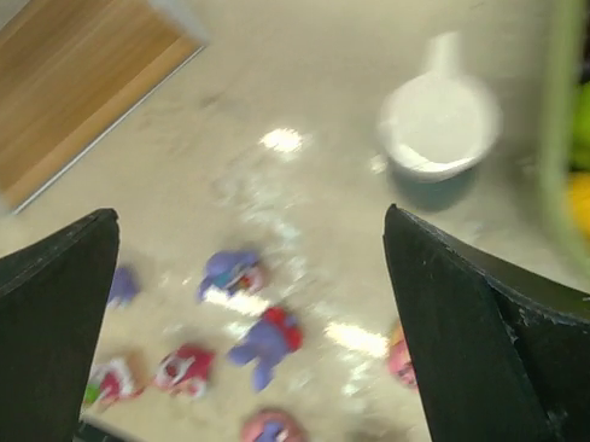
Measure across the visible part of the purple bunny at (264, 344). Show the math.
Actual size ≈ 3.6 cm
Edge pixels: (248, 329), (281, 359)
Apparent size = √((281 − 248)² + (359 − 329)²) = 45 px
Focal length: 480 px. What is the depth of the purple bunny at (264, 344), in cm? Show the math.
Depth = focal length × actual size / apparent size = 480 × 3.6 / 45 = 38.4 cm
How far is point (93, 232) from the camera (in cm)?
12.5
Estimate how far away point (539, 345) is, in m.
0.068
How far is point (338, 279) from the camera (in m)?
0.426
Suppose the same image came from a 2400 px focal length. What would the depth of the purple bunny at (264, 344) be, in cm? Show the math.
Depth = focal length × actual size / apparent size = 2400 × 3.6 / 45 = 192.0 cm
